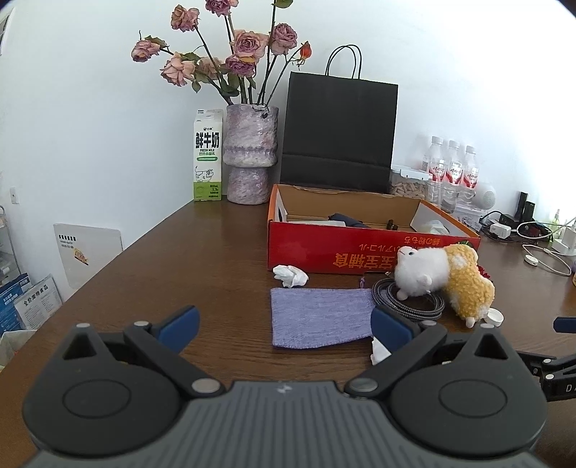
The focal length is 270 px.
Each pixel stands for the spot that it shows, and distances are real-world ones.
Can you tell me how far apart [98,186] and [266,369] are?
91.2 cm

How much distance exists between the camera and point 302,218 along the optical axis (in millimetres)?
560

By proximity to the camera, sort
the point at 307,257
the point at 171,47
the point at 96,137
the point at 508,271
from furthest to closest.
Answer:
the point at 96,137, the point at 171,47, the point at 508,271, the point at 307,257

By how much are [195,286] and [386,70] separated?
2.285 ft

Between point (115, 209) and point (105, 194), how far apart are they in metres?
0.069

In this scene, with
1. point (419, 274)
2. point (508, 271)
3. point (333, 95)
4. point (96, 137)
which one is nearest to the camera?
point (419, 274)

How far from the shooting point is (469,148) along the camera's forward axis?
1.987 feet

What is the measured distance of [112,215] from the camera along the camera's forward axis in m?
0.814

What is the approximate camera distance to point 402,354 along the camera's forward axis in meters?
0.072

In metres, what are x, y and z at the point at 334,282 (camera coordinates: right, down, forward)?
(0.064, 0.053, 0.341)

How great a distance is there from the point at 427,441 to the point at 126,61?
99.7 centimetres

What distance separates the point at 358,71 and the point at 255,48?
0.311 meters

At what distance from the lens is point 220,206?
616mm

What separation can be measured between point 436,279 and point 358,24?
0.686 metres

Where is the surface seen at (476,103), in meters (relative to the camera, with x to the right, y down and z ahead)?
(0.574, -0.412, 0.573)

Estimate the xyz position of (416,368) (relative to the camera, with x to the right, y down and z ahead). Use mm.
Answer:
(40, 39, 68)

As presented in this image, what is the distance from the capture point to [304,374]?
0.207 metres

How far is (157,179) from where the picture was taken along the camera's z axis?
0.753m

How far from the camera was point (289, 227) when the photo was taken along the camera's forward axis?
12.92 inches

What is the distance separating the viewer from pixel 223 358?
0.217 m

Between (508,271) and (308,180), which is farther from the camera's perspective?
(308,180)

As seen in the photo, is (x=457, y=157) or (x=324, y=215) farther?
(x=457, y=157)
